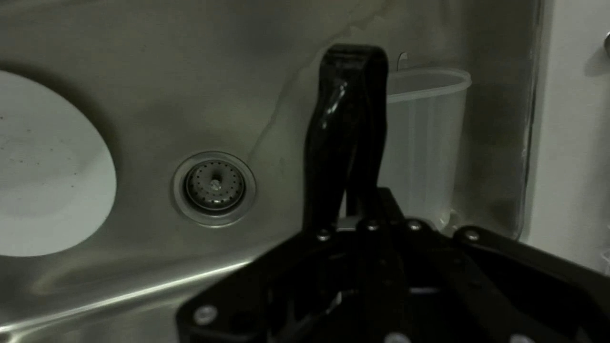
1. Give me the range from the camera to the spot at column 597, row 120. Measure in inches. Return JSON.
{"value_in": 14.4}
2. If I'm looking through this camera, how far away is the sink at column 157, row 62 (inches)? Return JSON.
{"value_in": 15.9}
3. depth check: the spot at column 477, row 196 vs the spot at column 167, row 27, which is farther
Return JSON.
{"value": "spot at column 477, row 196"}
4. please estimate depth for the spot at column 279, row 176
Measure in inches. Return JSON.
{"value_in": 19.3}
5. Could you check if the spot at column 113, row 126 is closer to the camera than 30 inches? Return JSON.
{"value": true}
6. How much distance separates the camera from the spot at column 13, row 186 (inches)? Return JSON.
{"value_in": 16.6}
